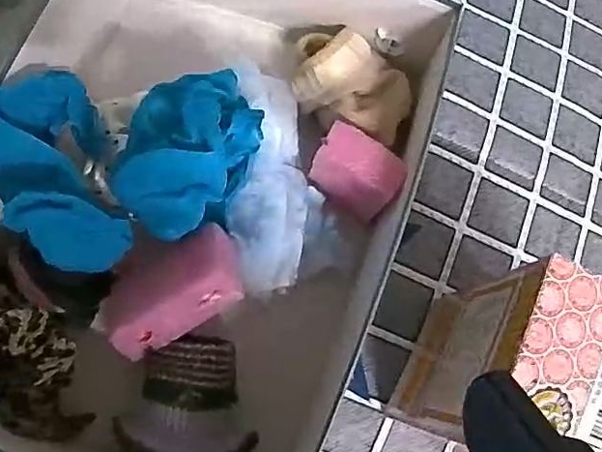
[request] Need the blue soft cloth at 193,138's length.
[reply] It measures roughly 9.1 cm.
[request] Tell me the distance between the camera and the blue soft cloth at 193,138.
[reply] 25.6 cm or so.
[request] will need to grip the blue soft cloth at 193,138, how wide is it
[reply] It measures about 6.2 cm.
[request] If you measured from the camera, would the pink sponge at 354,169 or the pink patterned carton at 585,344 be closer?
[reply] That's the pink patterned carton.
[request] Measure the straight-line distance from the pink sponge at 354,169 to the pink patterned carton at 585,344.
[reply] Somewhere around 13.7 cm.
